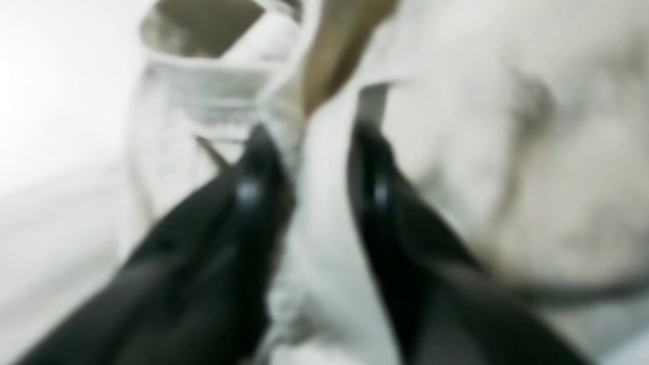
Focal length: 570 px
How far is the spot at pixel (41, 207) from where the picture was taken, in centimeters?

21.1

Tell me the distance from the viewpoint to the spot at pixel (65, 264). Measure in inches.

8.2

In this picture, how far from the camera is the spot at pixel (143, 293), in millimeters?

76

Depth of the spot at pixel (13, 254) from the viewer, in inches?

8.1

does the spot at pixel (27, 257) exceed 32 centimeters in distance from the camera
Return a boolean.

false

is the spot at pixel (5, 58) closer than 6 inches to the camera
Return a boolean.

false

